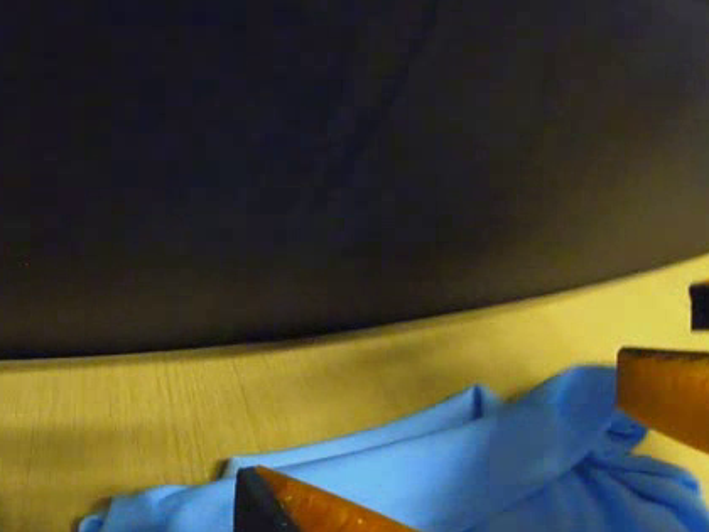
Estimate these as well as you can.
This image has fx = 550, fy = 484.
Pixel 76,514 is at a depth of 19.8cm.
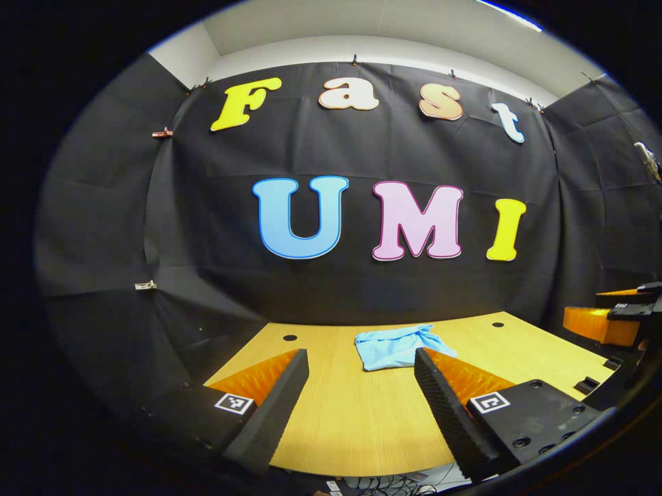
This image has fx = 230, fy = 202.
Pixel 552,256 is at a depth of 67.6cm.
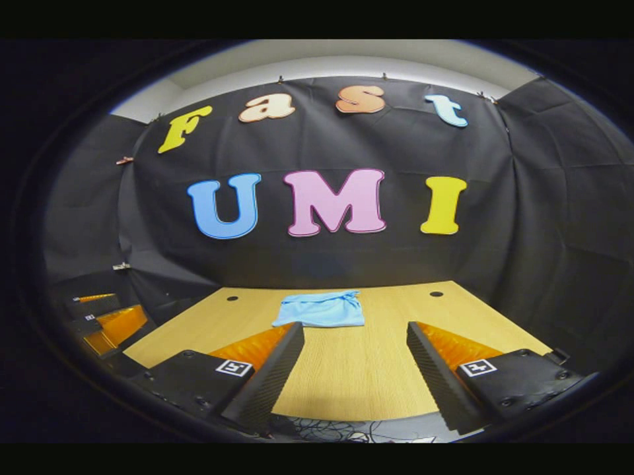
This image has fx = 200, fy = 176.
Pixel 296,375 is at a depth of 35.3cm.
